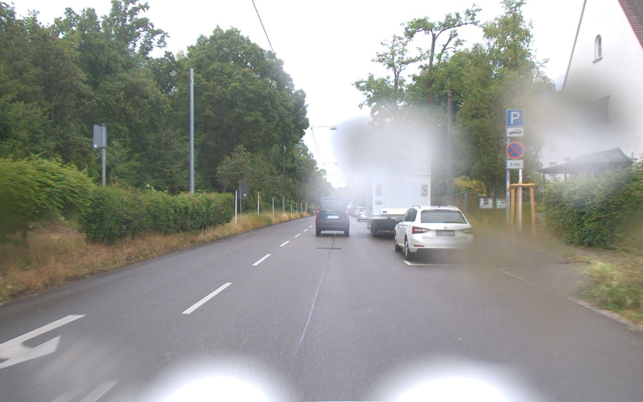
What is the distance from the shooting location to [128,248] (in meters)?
15.2

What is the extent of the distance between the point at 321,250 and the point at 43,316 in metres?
10.9

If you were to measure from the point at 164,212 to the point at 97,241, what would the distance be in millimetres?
4465

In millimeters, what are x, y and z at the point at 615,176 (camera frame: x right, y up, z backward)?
(8376, 664, -15498)

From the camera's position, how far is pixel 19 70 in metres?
23.2

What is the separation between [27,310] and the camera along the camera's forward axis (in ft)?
27.2

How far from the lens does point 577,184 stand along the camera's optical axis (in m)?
19.0

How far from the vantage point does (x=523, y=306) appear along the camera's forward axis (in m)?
8.32

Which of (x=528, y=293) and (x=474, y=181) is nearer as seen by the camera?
(x=528, y=293)

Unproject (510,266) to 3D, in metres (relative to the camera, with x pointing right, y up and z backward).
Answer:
(4.61, -1.52, -13.30)

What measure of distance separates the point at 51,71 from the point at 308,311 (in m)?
20.9

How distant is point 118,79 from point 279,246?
69.2ft

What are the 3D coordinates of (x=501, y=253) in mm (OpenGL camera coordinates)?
(4553, -1258, -13803)

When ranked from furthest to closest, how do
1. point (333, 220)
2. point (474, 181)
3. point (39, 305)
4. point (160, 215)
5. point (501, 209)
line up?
point (474, 181) → point (501, 209) → point (333, 220) → point (160, 215) → point (39, 305)

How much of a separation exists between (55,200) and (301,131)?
158 feet

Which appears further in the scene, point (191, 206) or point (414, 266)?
point (191, 206)

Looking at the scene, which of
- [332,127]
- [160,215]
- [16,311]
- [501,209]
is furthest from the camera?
[332,127]

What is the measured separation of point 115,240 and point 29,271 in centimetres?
476

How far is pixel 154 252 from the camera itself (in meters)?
16.4

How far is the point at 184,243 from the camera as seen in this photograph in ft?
64.4

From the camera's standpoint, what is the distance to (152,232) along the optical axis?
59.6 feet

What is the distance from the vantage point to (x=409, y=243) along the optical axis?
50.5ft

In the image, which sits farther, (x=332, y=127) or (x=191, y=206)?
(x=332, y=127)
